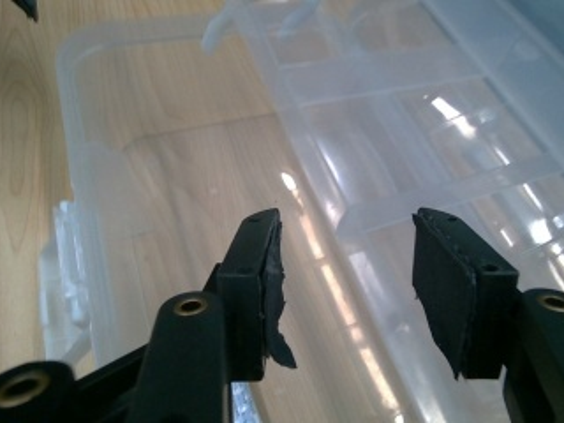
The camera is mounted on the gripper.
Query: Need depth of the point at (x=376, y=390) from the camera. Give it in cm. No need to be exact.
Result: around 25 centimeters
Query: Let me know the depth of the point at (x=80, y=201). Give it in cm. No need to be exact.
Result: around 20 centimeters
Query: How far is the point at (x=228, y=200) from where the picture was taken, in cm? No need to be exact.
Result: around 32 centimeters
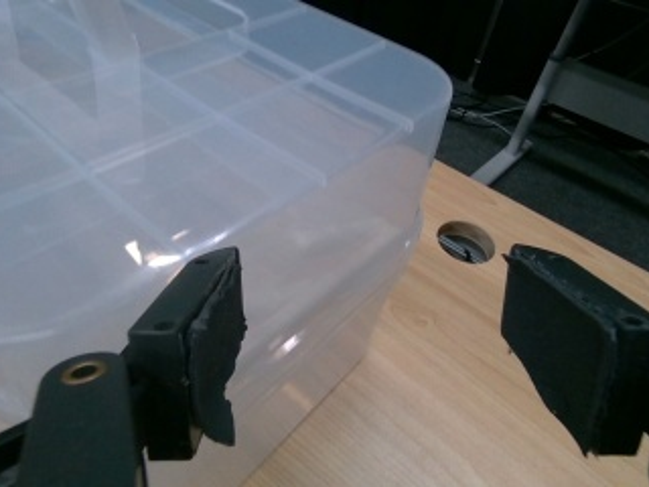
Query: Need depth of the point at (x=512, y=25) from the camera. Give it in cm. No need to be exact.
Result: around 176 centimeters
Query: Let me know the depth of the point at (x=155, y=443). Give it in cm. No need to be exact.
Result: around 7 centimeters
Query: How far is the point at (x=443, y=319) from where the picture was taken, in cm? No need to be exact.
Result: around 31 centimeters
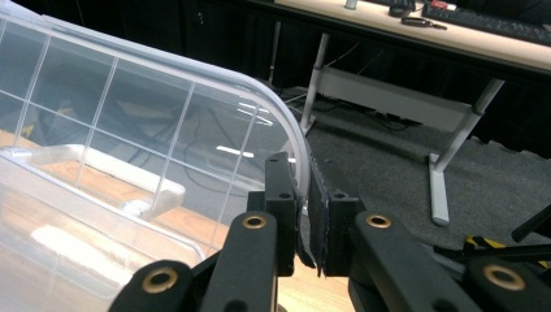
Query: Need depth of the point at (x=485, y=264) from the camera. Give it in cm. No need to be exact.
Result: around 6 centimeters
Query: Let me know the depth of the point at (x=533, y=92). Give it in cm. No need to be exact.
Result: around 152 centimeters
Query: How far is the point at (x=304, y=89) from where the picture was taken, in cm? No need to be exact.
Result: around 198 centimeters
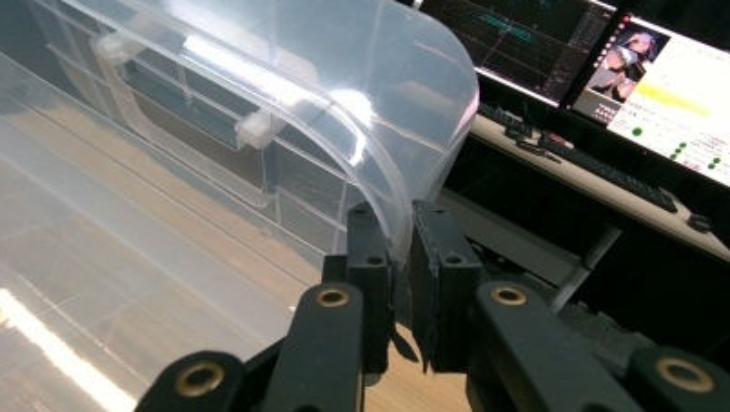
Query: Need depth of the point at (x=612, y=66) from the camera. Give it in cm. No need to be exact.
Result: around 131 centimeters
Query: Let me know the depth of the point at (x=601, y=107). Give it in cm. No need to be exact.
Result: around 136 centimeters
Query: How far is the point at (x=451, y=242) from where the picture was taken, in cm? No need to be exact.
Result: around 9 centimeters
